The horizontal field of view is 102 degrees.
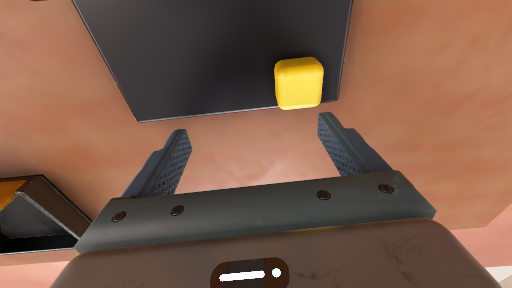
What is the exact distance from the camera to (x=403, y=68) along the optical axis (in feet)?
0.529

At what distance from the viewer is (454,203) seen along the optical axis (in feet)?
0.903

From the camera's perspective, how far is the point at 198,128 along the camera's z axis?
190 mm

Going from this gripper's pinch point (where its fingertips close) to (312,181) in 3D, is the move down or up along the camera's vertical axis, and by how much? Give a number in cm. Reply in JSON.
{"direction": "down", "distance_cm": 2.3}

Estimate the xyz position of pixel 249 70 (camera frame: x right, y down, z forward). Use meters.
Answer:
(-0.004, -0.050, 0.141)

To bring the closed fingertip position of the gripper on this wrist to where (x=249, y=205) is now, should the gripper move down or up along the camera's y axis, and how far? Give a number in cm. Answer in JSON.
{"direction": "down", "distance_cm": 3.0}

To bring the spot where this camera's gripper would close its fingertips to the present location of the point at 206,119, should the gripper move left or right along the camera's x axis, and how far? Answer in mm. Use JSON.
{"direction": "left", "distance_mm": 41}

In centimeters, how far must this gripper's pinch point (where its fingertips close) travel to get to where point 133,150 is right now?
12.5

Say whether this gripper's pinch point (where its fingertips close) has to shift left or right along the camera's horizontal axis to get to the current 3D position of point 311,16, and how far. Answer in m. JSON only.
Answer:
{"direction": "right", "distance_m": 0.035}

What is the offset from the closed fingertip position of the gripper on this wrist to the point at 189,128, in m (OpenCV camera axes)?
(-0.058, -0.005, 0.026)

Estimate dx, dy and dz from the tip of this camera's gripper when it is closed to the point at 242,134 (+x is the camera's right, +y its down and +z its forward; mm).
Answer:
(-10, 1, 32)

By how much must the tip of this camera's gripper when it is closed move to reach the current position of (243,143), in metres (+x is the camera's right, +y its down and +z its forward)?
(-0.010, 0.009, 0.039)

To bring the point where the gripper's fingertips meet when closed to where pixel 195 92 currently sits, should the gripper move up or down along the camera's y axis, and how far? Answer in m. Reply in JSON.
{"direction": "up", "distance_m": 0.028}

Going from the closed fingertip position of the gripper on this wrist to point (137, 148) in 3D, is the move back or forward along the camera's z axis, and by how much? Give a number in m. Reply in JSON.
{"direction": "forward", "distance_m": 0.039}

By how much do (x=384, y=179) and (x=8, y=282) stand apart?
156.20 inches

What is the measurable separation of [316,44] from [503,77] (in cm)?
16.6

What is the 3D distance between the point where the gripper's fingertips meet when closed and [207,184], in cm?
10.7

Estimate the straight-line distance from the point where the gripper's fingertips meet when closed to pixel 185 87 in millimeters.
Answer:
59

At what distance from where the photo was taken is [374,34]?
146 mm

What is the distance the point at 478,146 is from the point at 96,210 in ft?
1.445
